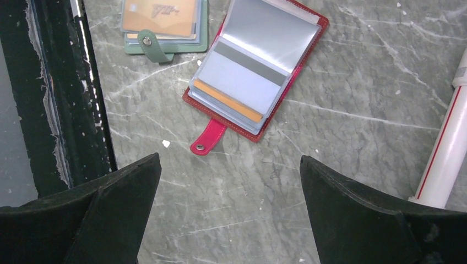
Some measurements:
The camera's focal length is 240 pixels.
In the pointing direction, the distance still to close between the jaws and the red card holder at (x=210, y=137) is 9.2 centimetres.
Along where the gripper points, the separation between its tips and the tan-orange credit card at (x=203, y=86) is 12.7 centimetres.
